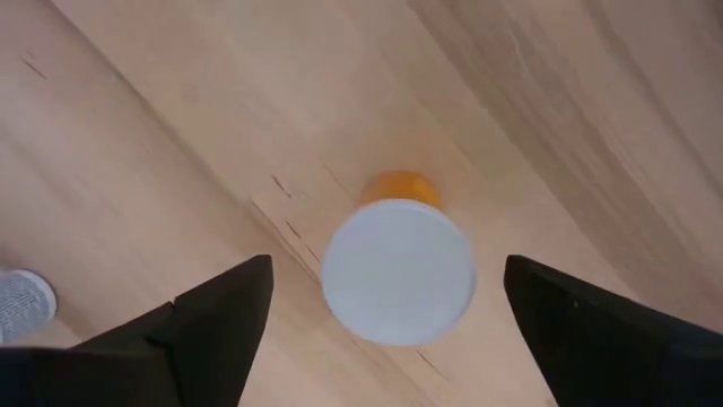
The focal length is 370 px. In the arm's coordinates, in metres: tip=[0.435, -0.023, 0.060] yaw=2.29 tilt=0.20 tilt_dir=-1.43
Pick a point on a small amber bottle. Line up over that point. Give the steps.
Small amber bottle: pixel (398, 268)
Where the gripper would land: (395, 268)
Gap right in the image ~ 0.001 m
Gap up in the image ~ 0.003 m
Image right, in the arm's axes = (cos(yaw), sin(yaw)) = (cos(2.29), sin(2.29)) = (-0.659, 0.752)
Image up, in the arm's axes = (-sin(yaw), cos(yaw)) = (-0.752, -0.659)
Move = gap right * image right + gap up * image up = 0.001 * (-0.659, 0.752) + 0.003 * (-0.752, -0.659) = (-0.003, -0.001) m
Target = tip + move = (0.435, -0.023) + (-0.003, -0.001) = (0.432, -0.024) m
Length of the move = sqrt((-0.003)**2 + (-0.001)**2) = 0.003 m
Already lined up (within 0.02 m)? 0.003 < 0.02, so yes
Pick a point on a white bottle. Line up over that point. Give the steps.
White bottle: pixel (23, 304)
Where the gripper would land: (395, 268)
Gap right in the image ~ -0.197 m
Gap up in the image ~ -0.053 m
Image right, in the arm's axes = (cos(yaw), sin(yaw)) = (cos(2.29), sin(2.29)) = (-0.659, 0.752)
Image up, in the arm's axes = (-sin(yaw), cos(yaw)) = (-0.752, -0.659)
Move = gap right * image right + gap up * image up = -0.197 * (-0.659, 0.752) + (-0.053) * (-0.752, -0.659) = (0.170, -0.113) m
Target = tip + move = (0.435, -0.023) + (0.170, -0.113) = (0.605, -0.136) m
Length of the move = sqrt(0.170**2 + (-0.113)**2) = 0.204 m
Already lined up (within 0.02 m)? 0.204 >= 0.02, so no
